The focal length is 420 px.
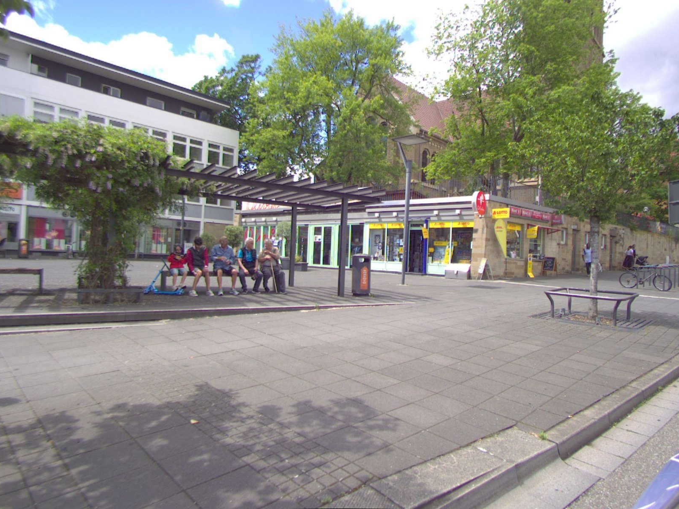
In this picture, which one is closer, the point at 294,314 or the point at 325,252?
the point at 294,314

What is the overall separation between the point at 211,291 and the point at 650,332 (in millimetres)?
8884

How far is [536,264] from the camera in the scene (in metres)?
21.0

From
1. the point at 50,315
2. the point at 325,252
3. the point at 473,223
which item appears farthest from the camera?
the point at 325,252

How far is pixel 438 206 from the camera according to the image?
20.2 m

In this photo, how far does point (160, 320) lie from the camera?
22.0 feet

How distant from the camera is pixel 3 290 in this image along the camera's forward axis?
8.53 m

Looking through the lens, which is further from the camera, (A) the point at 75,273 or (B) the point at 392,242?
(B) the point at 392,242

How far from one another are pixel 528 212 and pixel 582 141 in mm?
13125

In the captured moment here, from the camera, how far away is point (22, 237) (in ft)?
88.5

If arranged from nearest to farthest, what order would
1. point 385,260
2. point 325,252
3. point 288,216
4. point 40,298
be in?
point 40,298
point 385,260
point 288,216
point 325,252

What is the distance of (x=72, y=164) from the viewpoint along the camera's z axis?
6.96 meters

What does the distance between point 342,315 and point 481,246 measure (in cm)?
1260

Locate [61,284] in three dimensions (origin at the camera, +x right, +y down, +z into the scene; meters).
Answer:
(-6.65, 0.70, 10.20)

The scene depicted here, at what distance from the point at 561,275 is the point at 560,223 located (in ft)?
11.4

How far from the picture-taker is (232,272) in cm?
991

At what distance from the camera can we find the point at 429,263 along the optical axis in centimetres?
2066

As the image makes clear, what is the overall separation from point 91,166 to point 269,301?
3846mm

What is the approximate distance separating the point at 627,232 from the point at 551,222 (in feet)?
34.3

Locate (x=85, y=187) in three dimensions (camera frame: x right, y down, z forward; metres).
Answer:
(-4.32, -1.10, 7.23)

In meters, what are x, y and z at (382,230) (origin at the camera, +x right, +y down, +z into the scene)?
(2.37, -1.26, 22.97)

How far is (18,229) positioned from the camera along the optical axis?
26.9 meters
